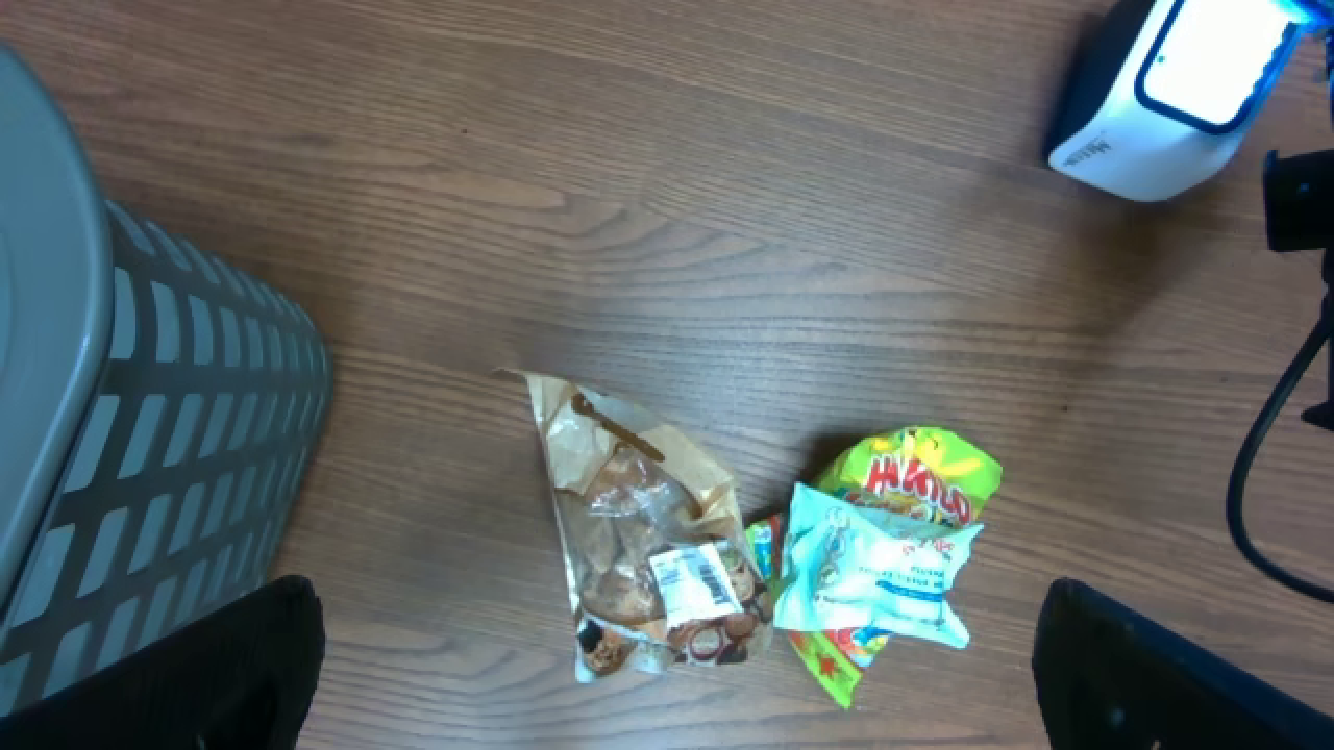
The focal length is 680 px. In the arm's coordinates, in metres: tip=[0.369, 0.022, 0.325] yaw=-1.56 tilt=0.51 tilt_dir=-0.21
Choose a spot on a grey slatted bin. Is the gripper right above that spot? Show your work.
Grey slatted bin: pixel (163, 361)
Spot straight below the gripper: (605, 453)
Offset right in the picture ≈ -0.144 m
Offset up in the picture ≈ 0.042 m
Picture right, in the arm's axes = (cos(yaw), sin(yaw)) = (cos(-1.56), sin(-1.56)) = (0.011, -1.000)
Picture up, in the arm's axes = (-sin(yaw), cos(yaw)) = (1.000, 0.011)
Move = offset right * picture right + offset up * picture up = -0.144 * (0.011, -1.000) + 0.042 * (1.000, 0.011) = (0.040, 0.144) m
Target = tip + move = (0.369, 0.022) + (0.040, 0.144) = (0.409, 0.166) m
Distance to move = sqrt(0.040^2 + 0.144^2) = 0.149 m
Lined up (within 0.02 m)? 0.149 >= 0.02, so no
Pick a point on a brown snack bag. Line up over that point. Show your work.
Brown snack bag: pixel (670, 592)
Spot straight below the gripper: (605, 453)
Offset right in the picture ≈ 0.037 m
Offset up in the picture ≈ -0.078 m
Picture right, in the arm's axes = (cos(yaw), sin(yaw)) = (cos(-1.56), sin(-1.56)) = (0.011, -1.000)
Picture up, in the arm's axes = (-sin(yaw), cos(yaw)) = (1.000, 0.011)
Move = offset right * picture right + offset up * picture up = 0.037 * (0.011, -1.000) + (-0.078) * (1.000, 0.011) = (-0.078, -0.038) m
Target = tip + move = (0.369, 0.022) + (-0.078, -0.038) = (0.291, -0.016) m
Distance to move = sqrt((-0.078)^2 + (-0.038)^2) = 0.087 m
Lined up to begin with (within 0.02 m)? 0.087 >= 0.02, so no
